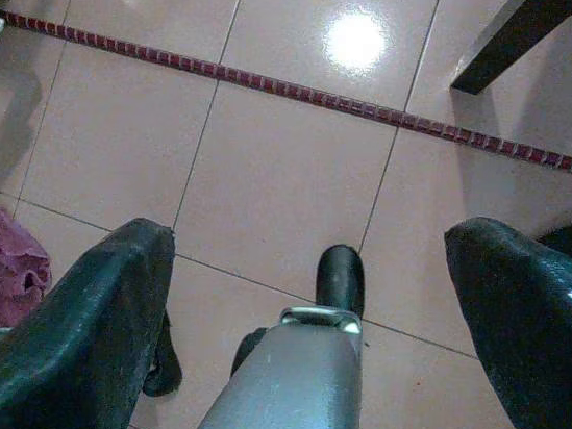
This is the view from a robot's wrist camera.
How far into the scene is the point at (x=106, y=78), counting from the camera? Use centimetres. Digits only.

72.0

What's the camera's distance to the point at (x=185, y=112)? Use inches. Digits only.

27.3

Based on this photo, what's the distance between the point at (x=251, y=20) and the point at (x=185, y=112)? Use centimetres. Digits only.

18.3

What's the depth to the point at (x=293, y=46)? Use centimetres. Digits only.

65.9

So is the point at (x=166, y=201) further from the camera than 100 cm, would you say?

nope

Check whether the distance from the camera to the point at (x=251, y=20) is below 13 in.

nope

